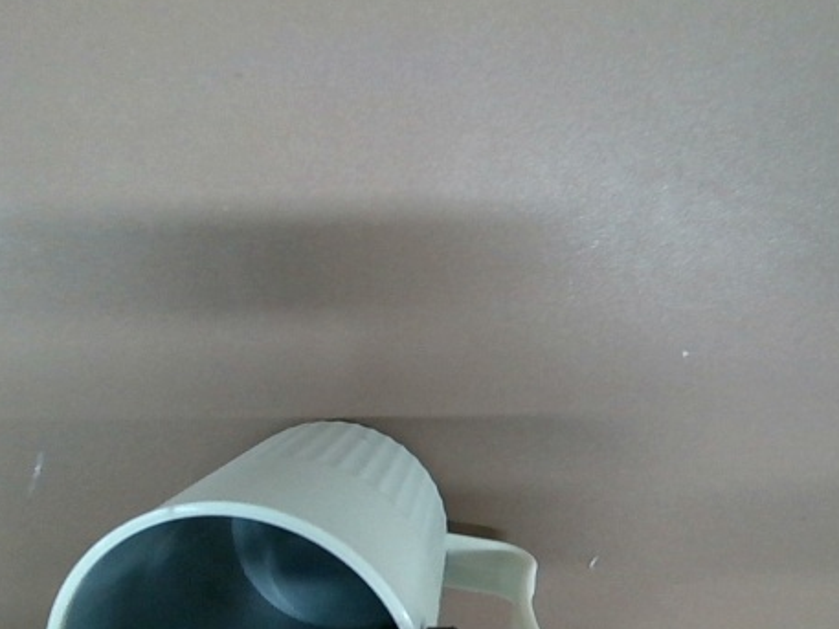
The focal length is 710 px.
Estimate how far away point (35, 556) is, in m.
0.254
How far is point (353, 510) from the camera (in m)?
0.165
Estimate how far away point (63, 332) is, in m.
0.236
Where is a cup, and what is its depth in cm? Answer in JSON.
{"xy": [235, 604], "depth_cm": 22.2}
